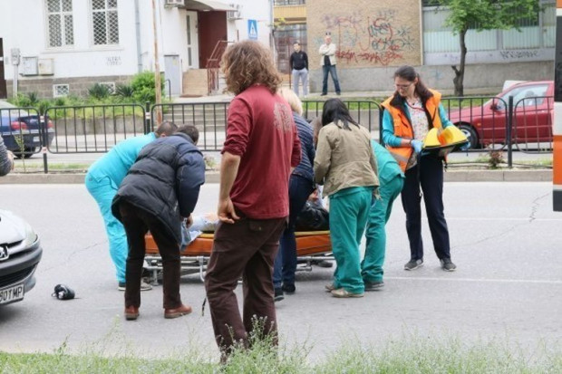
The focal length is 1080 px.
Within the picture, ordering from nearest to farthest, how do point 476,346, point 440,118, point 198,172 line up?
point 476,346 → point 198,172 → point 440,118

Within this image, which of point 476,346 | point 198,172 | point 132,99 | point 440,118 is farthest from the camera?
point 132,99

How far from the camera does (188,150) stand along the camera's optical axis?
8281 millimetres

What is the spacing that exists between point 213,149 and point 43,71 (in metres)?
18.5

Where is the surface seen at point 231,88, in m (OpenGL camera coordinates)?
(-0.30, 0.60, -6.53)

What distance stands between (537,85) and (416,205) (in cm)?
1253

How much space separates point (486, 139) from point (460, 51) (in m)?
16.1

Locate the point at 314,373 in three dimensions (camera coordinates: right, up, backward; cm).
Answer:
(17, -94, -544)

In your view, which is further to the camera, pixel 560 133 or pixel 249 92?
pixel 560 133

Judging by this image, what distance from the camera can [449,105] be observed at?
1936 cm

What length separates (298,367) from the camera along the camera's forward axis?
5.47m

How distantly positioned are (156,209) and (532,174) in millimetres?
9979

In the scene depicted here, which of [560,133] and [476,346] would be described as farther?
[560,133]

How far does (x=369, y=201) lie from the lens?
905cm

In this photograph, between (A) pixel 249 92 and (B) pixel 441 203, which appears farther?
(B) pixel 441 203

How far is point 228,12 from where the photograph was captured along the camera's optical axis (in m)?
42.6

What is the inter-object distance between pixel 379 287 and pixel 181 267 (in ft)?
6.09

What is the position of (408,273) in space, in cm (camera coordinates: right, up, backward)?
(120, -81, -1015)

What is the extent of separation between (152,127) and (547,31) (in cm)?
1881

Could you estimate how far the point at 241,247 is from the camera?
644cm

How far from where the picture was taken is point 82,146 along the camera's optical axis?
22.0 m

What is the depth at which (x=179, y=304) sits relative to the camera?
28.0ft

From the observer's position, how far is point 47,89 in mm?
37438
